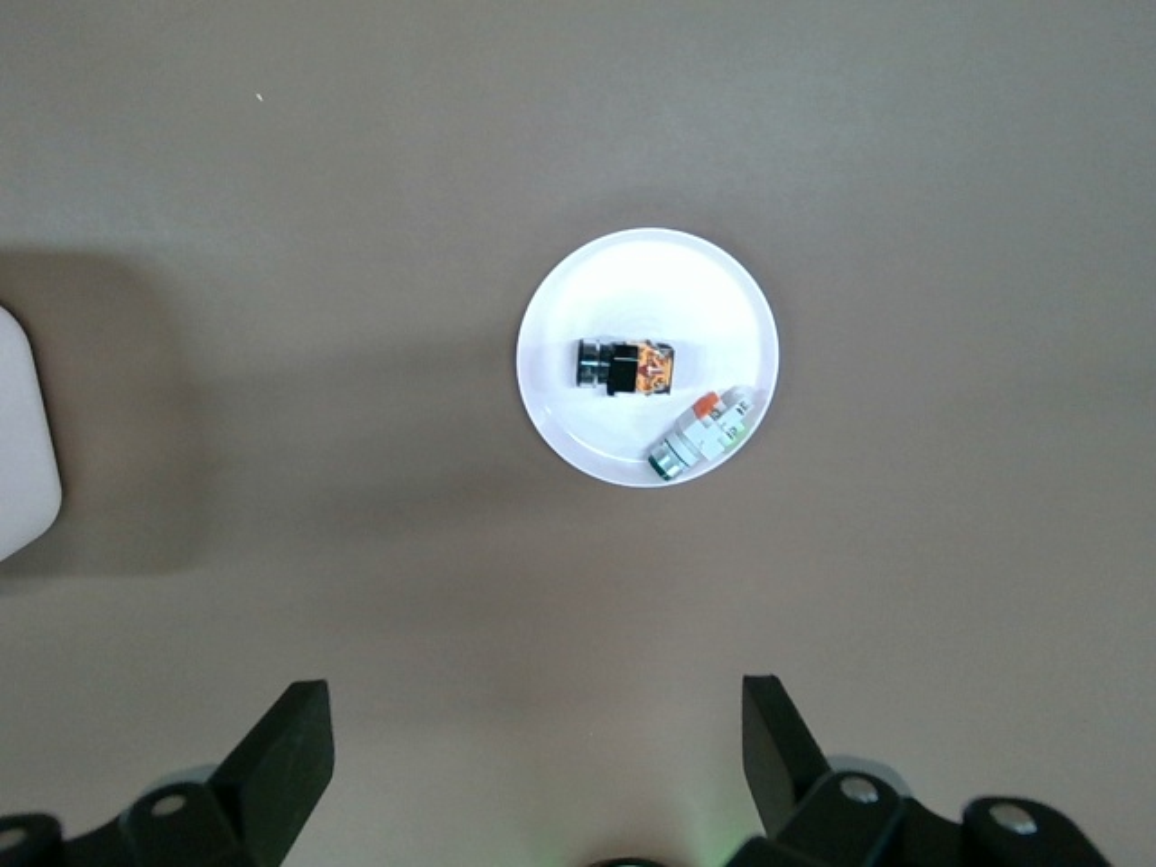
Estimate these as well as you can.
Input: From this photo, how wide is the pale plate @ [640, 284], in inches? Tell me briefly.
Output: 7.3 inches or so.
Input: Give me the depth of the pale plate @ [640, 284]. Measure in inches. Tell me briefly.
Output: Looks like 19.4 inches.
